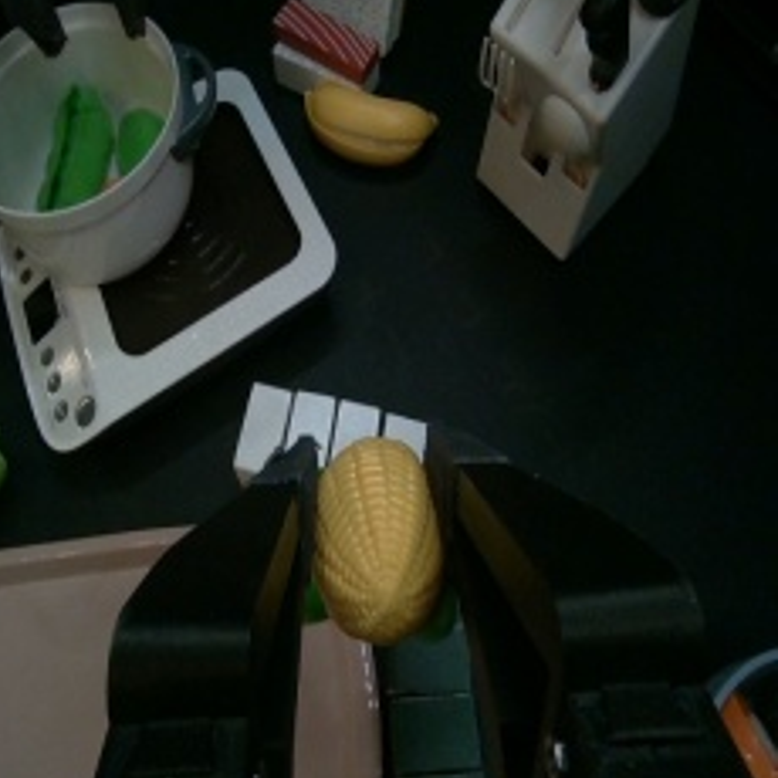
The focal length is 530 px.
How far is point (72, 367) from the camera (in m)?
0.272
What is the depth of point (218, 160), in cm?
31.8
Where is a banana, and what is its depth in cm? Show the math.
Location: (360, 126)
Endpoints: (304, 111), (422, 142)
Size in pixels = sqrt((422 - 304)**2 + (142 - 111)**2) = 122 px
Actual size ~ 7.9 cm
Distance from the camera = focal length * actual size / size in pixels = 530 * 7.9 / 122 = 34.3 cm
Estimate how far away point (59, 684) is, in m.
0.242
